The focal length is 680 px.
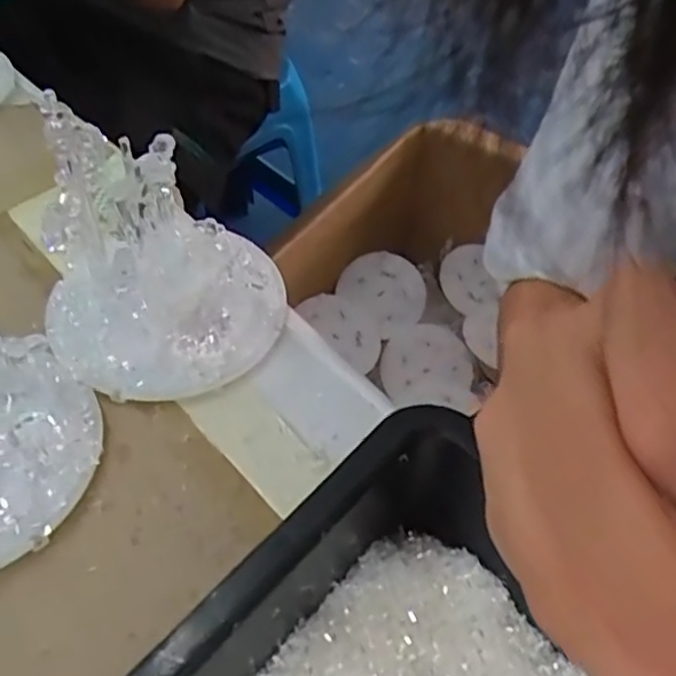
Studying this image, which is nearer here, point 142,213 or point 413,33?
point 142,213

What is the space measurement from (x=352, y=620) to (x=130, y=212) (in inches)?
9.60

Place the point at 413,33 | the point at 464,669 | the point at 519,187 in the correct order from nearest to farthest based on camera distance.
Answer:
1. the point at 464,669
2. the point at 519,187
3. the point at 413,33

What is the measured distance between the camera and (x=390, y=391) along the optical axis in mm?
938

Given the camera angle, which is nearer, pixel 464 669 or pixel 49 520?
pixel 464 669

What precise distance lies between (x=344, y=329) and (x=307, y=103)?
35.7cm

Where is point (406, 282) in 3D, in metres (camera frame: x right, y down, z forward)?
(0.100, -0.081, 0.998)

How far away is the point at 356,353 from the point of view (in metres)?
0.939

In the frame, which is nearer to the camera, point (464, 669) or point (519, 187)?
point (464, 669)

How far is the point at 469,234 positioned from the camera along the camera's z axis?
1.151 metres

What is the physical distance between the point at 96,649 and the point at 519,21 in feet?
8.571

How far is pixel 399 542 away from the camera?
0.286 metres

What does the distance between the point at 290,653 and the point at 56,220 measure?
207mm

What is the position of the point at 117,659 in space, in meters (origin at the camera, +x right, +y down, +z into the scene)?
(-0.091, 0.132, 0.281)

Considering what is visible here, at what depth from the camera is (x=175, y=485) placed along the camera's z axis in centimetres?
32.5

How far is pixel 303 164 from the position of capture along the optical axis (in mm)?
1155

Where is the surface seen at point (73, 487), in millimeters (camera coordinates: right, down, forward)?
(-122, 69, 316)

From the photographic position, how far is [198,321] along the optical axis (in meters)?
0.366

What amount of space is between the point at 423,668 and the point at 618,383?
164 mm

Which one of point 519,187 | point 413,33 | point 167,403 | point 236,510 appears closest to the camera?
point 236,510

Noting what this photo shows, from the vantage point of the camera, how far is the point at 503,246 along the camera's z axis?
414 mm

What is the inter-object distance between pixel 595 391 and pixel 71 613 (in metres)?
0.244

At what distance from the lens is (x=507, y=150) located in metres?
1.162
